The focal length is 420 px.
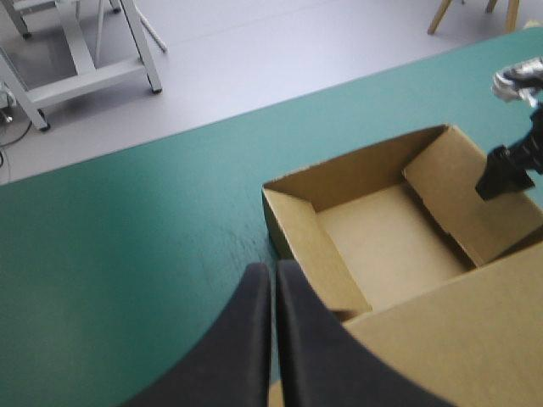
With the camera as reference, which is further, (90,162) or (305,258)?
(90,162)

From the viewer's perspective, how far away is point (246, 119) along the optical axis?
771mm

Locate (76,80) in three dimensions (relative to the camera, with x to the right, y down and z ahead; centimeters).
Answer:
(-87.0, -46.4, 192.7)

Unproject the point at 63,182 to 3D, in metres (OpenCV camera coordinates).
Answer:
(-0.342, 0.000, 0.707)

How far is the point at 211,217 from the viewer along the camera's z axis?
25.11 inches

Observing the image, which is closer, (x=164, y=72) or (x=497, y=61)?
(x=497, y=61)

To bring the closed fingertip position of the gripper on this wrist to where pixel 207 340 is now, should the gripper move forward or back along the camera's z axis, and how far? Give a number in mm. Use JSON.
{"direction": "back", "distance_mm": 41}

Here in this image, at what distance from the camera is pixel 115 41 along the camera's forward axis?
8.128 ft

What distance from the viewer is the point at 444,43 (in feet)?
7.191

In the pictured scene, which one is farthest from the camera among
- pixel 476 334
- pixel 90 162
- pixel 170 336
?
pixel 90 162

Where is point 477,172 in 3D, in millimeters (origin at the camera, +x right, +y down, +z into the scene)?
(264, -13, 533)

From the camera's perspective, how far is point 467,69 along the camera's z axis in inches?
32.00

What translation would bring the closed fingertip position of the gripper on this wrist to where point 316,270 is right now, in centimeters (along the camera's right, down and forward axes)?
(5.4, 6.8, 35.4)

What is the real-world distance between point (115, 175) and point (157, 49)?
1819 millimetres

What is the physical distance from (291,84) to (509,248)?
1.670 meters

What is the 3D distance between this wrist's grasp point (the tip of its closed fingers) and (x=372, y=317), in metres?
0.338

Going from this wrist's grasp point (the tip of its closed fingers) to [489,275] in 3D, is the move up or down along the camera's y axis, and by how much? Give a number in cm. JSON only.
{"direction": "down", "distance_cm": 6.6}

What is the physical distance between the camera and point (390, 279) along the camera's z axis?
553 millimetres

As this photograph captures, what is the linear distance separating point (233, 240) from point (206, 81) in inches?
64.91

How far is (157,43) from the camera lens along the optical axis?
2.336m

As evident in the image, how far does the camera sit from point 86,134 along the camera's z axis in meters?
1.930

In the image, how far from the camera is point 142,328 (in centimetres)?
53.7

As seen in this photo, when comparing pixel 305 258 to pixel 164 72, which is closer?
pixel 305 258

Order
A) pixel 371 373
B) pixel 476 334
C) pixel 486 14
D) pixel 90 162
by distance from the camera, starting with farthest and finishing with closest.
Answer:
1. pixel 486 14
2. pixel 90 162
3. pixel 476 334
4. pixel 371 373

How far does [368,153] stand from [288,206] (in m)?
0.136

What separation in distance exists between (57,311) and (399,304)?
435mm

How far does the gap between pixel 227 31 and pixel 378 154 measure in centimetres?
203.9
